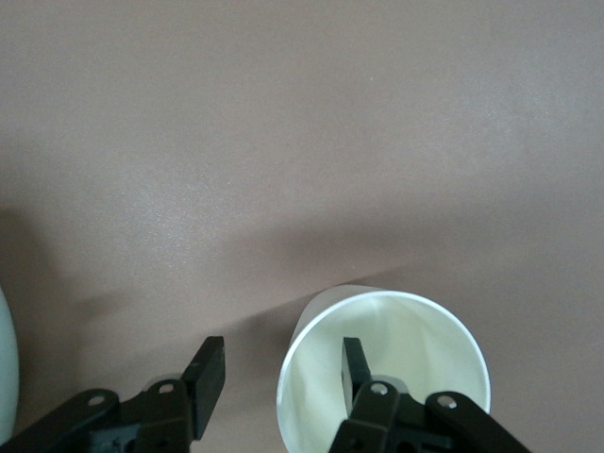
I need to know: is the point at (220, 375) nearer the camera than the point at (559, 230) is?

yep

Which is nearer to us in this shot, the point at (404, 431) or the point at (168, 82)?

point at (404, 431)

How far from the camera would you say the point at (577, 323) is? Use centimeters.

21.9

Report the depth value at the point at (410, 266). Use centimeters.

21.4

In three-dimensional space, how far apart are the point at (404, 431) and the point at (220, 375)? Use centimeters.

8.2

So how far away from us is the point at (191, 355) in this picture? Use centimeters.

20.7

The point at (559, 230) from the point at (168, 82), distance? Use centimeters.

24.6

